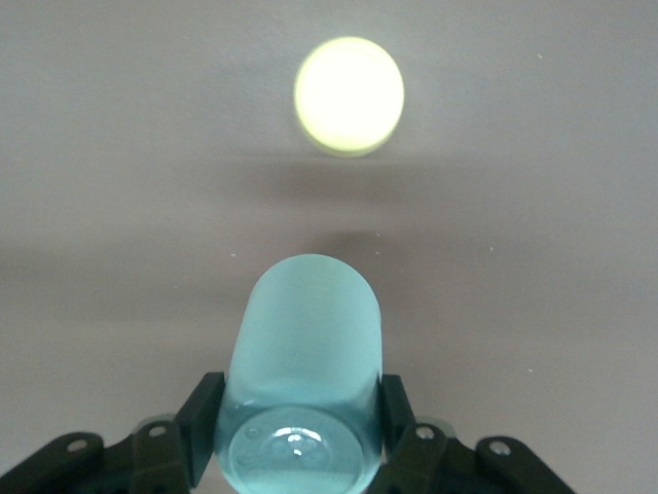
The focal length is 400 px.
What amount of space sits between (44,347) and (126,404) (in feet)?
0.291

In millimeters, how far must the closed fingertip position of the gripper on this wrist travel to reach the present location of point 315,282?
48

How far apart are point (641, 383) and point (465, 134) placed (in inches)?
10.55

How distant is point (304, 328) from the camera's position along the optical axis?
0.493 ft

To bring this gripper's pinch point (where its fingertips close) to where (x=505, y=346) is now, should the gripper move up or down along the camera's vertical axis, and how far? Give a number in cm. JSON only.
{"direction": "down", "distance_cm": 2.3}

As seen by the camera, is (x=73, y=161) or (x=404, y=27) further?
(x=73, y=161)

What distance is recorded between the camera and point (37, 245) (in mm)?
324

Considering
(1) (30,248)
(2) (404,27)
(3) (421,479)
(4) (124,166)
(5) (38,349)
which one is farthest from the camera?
(5) (38,349)

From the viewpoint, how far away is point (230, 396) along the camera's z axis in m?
0.131

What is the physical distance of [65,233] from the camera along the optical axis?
0.319 m

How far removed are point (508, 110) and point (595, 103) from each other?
0.199 ft

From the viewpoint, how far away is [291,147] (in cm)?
29.4

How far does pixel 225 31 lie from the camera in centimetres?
27.2

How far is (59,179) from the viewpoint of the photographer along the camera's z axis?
0.307 meters

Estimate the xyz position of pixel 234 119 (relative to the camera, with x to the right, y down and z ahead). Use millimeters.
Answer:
(-70, -94, 289)

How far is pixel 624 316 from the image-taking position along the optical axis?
323mm

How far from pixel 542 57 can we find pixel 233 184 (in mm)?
236

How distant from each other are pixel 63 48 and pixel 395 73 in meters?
0.241

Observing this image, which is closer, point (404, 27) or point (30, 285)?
point (404, 27)

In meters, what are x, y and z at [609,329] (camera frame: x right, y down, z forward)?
(0.231, 0.067, 0.327)

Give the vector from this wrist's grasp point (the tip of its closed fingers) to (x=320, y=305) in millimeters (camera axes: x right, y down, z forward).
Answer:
(6, -36, 2)

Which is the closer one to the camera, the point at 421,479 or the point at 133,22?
the point at 421,479

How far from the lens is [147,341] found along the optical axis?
346 millimetres

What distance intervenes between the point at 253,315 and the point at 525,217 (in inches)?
9.08

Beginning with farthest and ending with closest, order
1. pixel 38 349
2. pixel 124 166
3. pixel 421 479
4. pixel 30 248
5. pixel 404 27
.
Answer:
1. pixel 38 349
2. pixel 30 248
3. pixel 124 166
4. pixel 404 27
5. pixel 421 479

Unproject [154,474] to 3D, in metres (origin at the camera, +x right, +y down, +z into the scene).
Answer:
(-0.041, 0.052, 0.091)

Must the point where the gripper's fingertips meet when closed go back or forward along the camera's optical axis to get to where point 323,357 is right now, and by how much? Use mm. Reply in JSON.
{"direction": "back", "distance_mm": 26}
